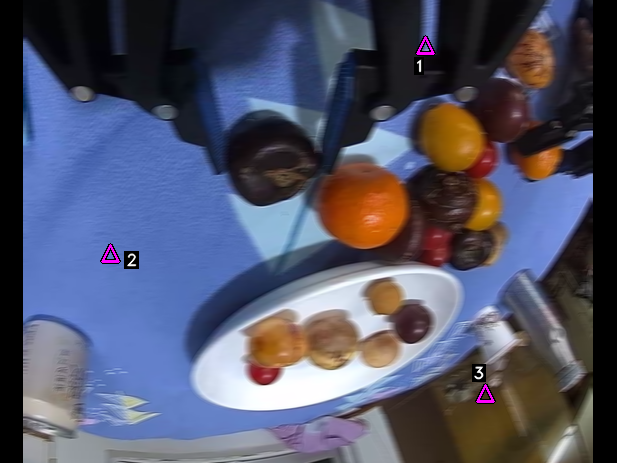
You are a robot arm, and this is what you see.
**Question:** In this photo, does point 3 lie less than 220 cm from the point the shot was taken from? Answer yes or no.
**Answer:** yes

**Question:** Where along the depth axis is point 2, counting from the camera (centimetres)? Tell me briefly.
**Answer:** Point 2 appears at a camera distance of 13.9 cm.

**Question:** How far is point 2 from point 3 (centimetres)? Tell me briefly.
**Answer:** The 3D distance between point 2 and point 3 comes to 182.2 cm.

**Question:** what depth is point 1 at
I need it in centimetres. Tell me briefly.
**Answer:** The camera sees point 1 at a depth of 11.6 cm.

